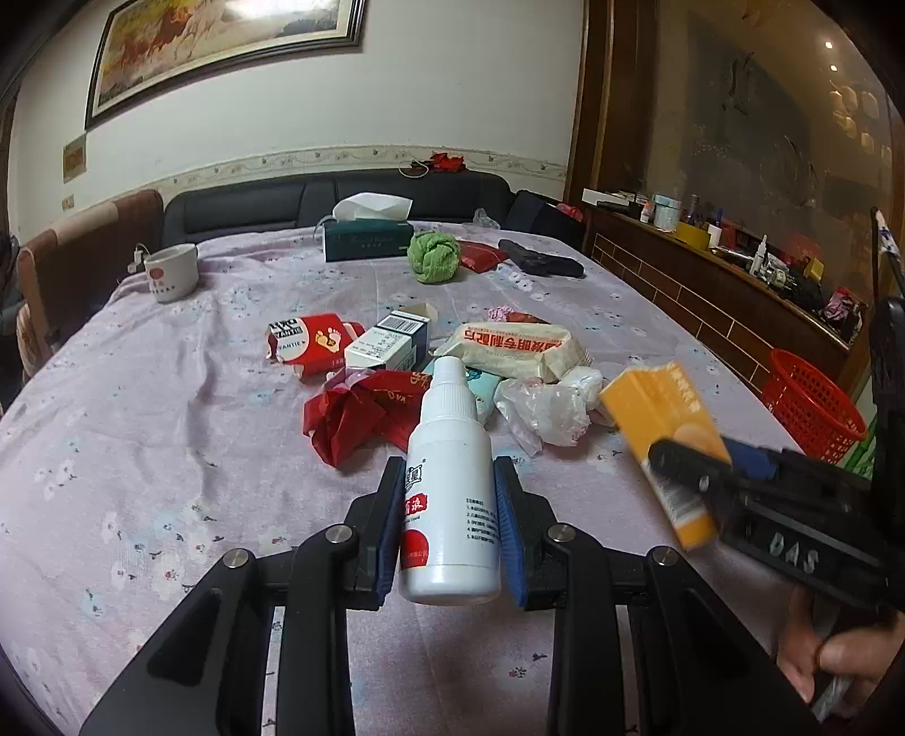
Which way in the image, up or down, should the robot move the lilac floral cloth at x=155, y=450 to put it at the green tissue box at x=353, y=239?
Up.
With the camera as the reference point, is the lilac floral cloth at x=155, y=450 farther or closer than the green tissue box at x=353, y=239?
Closer.
For a robot that picked up the white spray bottle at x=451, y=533, which way would it carry it to reach the white mug, left or right in the frame?
Left.
To end up at the green cloth ball, should the lilac floral cloth at x=155, y=450 be nudged left or right?
Right.
In the wrist camera image, does the lilac floral cloth at x=155, y=450 need to be moved right or left to be at the green tissue box at x=353, y=239?
Right.
